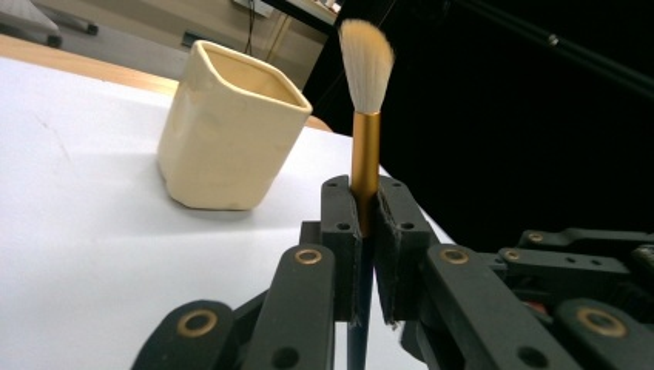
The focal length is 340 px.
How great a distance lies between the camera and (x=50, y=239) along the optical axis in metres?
0.186

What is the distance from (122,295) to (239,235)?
97mm

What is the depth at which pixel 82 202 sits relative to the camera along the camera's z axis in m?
0.216

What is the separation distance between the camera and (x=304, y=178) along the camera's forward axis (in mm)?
399

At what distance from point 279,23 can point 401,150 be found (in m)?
0.783

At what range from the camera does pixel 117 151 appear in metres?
0.270

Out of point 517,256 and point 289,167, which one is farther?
point 289,167

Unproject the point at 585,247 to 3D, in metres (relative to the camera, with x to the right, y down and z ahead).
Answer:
(0.112, 0.027, 0.143)

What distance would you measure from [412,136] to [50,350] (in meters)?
1.111

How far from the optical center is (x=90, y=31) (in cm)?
171.6

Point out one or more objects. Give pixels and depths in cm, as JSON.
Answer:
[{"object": "makeup brush", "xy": [366, 124], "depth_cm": 8.5}]

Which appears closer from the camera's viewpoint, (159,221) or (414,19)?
(159,221)

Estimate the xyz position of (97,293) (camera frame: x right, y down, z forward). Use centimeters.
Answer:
(-12.2, 5.9, 17.7)

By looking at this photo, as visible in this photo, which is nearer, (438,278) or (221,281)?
(438,278)

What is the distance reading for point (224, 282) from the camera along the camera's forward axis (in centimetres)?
22.3

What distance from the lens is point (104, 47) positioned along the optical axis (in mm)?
1658

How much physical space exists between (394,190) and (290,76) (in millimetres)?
1638

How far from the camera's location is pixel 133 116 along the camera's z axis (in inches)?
12.58
